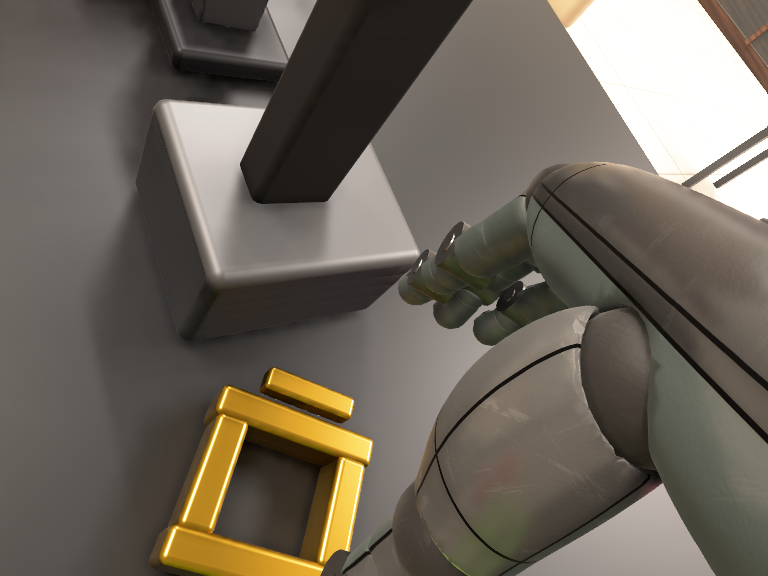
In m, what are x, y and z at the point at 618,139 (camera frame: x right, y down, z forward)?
(0.342, -0.216, 0.781)

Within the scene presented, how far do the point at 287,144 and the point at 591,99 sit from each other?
68.3cm

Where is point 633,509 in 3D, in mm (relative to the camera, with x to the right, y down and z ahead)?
(206, 183, 443)

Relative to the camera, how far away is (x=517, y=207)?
15.0 centimetres

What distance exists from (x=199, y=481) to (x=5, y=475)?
0.086 meters

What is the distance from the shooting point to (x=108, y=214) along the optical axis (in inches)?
13.04

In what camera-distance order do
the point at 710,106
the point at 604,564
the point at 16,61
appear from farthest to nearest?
the point at 710,106, the point at 604,564, the point at 16,61

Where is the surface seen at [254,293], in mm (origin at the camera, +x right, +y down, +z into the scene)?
(-69, 3, 284)

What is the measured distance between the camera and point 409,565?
0.111 meters

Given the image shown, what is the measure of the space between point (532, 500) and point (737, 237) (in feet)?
0.171

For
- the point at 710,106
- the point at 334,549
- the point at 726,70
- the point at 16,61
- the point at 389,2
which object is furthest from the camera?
the point at 726,70

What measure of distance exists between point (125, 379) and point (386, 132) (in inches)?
12.92

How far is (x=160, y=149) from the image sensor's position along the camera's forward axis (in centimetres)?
29.3

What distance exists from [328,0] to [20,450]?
24.7 centimetres

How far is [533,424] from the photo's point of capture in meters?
0.086

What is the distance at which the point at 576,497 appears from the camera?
0.086 m

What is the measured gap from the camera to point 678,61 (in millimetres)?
3770

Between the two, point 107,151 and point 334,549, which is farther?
point 107,151

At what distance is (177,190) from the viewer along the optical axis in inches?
10.98

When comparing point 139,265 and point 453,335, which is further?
point 453,335

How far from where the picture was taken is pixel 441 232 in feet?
1.586

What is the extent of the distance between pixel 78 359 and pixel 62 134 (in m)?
0.153

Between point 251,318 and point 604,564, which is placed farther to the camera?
point 604,564
